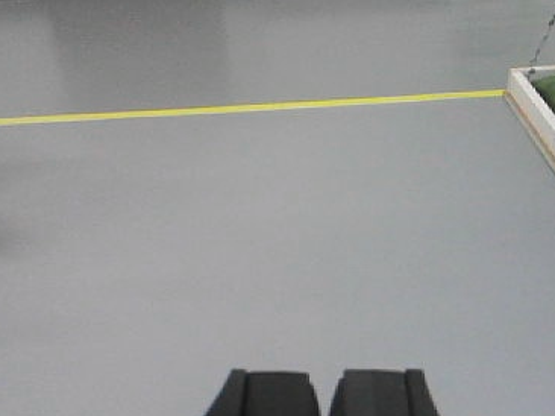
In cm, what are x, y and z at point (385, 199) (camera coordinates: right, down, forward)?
(28.3, -2.2, 195.0)

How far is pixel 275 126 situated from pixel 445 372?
4.009ft

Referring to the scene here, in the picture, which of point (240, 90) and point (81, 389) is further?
point (240, 90)

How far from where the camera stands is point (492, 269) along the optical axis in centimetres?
164.5

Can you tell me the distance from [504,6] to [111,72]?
1734 mm

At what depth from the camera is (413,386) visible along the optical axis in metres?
0.15

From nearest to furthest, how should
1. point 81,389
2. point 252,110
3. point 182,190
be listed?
1. point 81,389
2. point 182,190
3. point 252,110

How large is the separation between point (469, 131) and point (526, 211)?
1.623ft

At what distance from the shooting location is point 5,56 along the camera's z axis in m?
3.24

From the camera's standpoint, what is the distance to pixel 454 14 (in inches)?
129.83

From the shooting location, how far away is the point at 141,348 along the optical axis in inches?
59.57

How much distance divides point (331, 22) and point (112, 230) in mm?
1783

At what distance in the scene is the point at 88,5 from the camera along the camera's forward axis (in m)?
3.87

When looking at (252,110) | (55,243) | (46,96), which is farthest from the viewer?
(46,96)

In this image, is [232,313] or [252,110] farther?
[252,110]

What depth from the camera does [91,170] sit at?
223.3 centimetres

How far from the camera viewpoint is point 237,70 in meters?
2.89

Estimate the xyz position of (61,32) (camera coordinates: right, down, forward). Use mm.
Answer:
(-970, -789, 3495)

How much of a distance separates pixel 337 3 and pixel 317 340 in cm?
243.2

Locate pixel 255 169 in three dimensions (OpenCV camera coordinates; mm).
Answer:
(-64, -112, 2168)

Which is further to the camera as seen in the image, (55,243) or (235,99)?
(235,99)

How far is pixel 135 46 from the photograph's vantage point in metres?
3.23

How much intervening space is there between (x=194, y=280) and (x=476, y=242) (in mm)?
666
